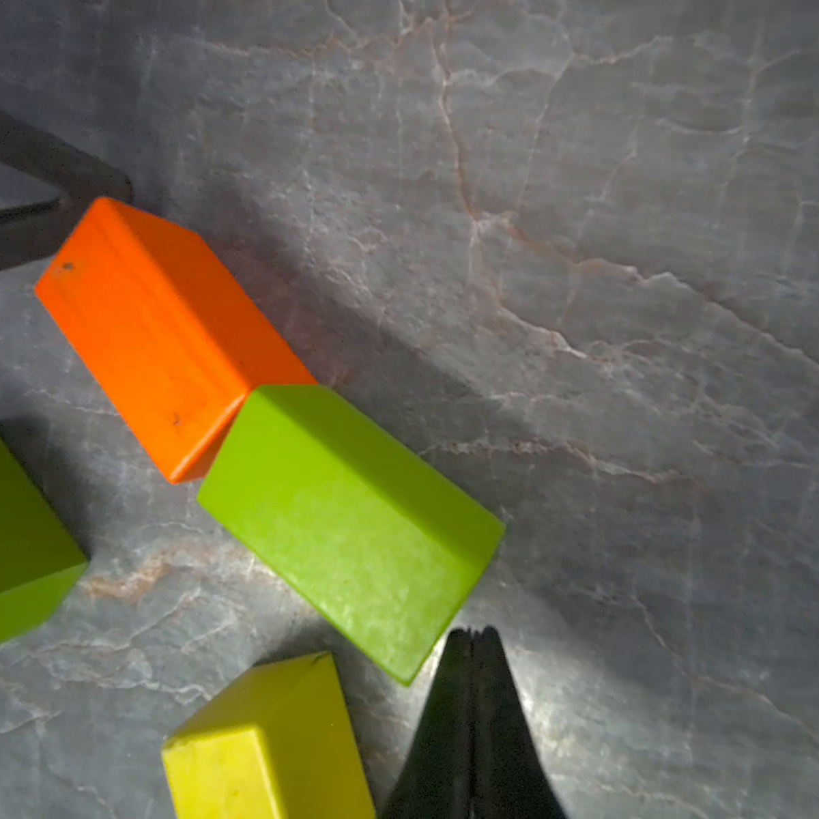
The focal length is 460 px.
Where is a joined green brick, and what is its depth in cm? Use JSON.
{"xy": [347, 513], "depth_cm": 8.8}
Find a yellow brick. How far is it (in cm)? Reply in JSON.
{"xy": [261, 757], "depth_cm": 10.0}
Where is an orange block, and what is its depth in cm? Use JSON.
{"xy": [165, 328], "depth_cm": 10.2}
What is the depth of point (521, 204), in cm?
11.7
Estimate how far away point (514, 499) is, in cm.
11.8
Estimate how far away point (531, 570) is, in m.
0.117
